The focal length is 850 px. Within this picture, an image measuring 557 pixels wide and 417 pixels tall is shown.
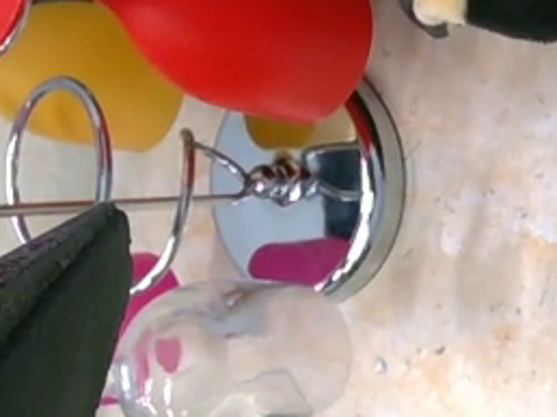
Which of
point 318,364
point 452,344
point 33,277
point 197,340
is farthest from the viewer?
point 452,344

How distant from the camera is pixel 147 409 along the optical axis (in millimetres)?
349

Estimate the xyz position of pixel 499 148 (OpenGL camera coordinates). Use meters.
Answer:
(0.114, 0.031, -0.424)

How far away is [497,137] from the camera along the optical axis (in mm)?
424

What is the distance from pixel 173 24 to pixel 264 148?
189 mm

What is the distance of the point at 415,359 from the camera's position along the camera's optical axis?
0.467m

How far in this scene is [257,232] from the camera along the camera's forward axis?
0.527 metres

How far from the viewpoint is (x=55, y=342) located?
0.396 feet

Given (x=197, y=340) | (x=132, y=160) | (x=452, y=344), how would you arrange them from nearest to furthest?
(x=197, y=340)
(x=452, y=344)
(x=132, y=160)

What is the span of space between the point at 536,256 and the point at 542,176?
0.130ft

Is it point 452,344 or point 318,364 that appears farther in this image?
point 452,344

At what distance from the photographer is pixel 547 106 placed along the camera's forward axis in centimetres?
40.4

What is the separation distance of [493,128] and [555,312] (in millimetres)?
97

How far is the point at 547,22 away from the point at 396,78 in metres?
0.166

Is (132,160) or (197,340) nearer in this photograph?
(197,340)

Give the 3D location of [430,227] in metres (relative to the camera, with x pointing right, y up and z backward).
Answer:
(0.083, -0.010, -0.457)

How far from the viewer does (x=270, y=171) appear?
49.7 cm

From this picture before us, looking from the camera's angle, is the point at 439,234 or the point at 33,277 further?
the point at 439,234

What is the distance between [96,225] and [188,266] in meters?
0.472

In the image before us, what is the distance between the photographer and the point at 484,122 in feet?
1.412

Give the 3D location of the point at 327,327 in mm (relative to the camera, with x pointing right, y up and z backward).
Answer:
(22, -50, -370)

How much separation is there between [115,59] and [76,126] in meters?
0.045

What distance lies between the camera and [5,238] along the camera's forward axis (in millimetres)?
801
